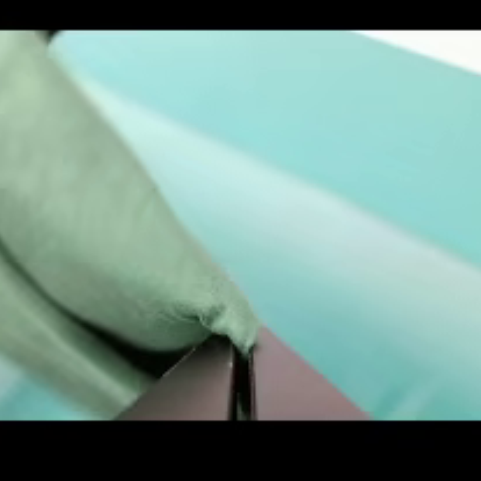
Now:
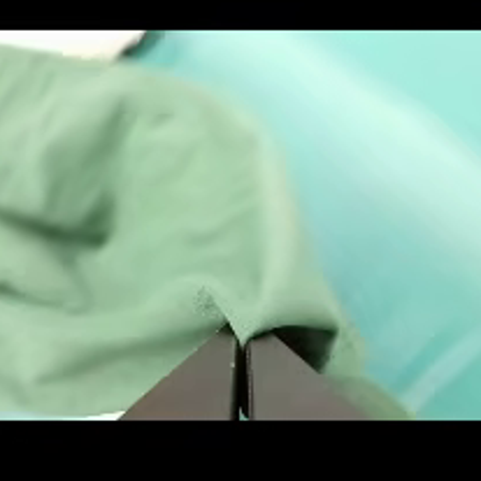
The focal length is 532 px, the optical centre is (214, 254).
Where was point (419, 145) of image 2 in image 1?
[301, 199]
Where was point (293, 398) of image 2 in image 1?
on the gripper
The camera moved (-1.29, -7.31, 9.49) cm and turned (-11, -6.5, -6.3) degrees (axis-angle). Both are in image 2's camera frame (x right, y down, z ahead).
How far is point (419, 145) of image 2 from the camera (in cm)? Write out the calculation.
Match in image 1: (301, 199)
Lens distortion: small
With the camera's turn undone = (301, 199) rotated by (11, 6.5, 6.3) degrees = (381, 104)
Parallax in y = 104 - 145 = -41 px
Pixels from centre = 104 - 254 = -150 px
Depth = (focal length · move down - pixels from centre · move ahead) / parallax = (532 · (-7.31) - (-150) · 9.49) / (-41) = (-3888.92 - (-1423.5)) / (-41) = -2465.42 / (-41) = 60.1 cm
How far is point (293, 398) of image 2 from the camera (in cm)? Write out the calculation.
Match in image 1: it moves with the camera, so can't triangulate
Estimated depth ≈ 11.7 cm
